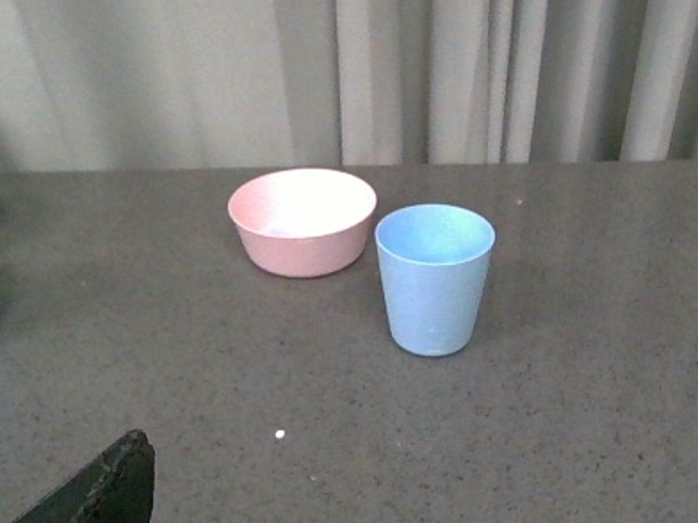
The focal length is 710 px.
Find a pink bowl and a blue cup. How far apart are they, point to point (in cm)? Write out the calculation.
Pink bowl: pixel (300, 217), depth ≈ 62.5 cm
Blue cup: pixel (433, 248), depth ≈ 49.4 cm
Gap in the image plane ≈ 11.4 cm
Depth gap = 62.5 − 49.4 = 13.1 cm
Straight-line distance = √(gap in the image plane² + depth gap²) = √(11.4² + 13.1²) = 17.4 cm
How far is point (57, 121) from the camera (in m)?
0.70
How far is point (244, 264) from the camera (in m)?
0.57
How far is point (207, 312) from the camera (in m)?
0.52
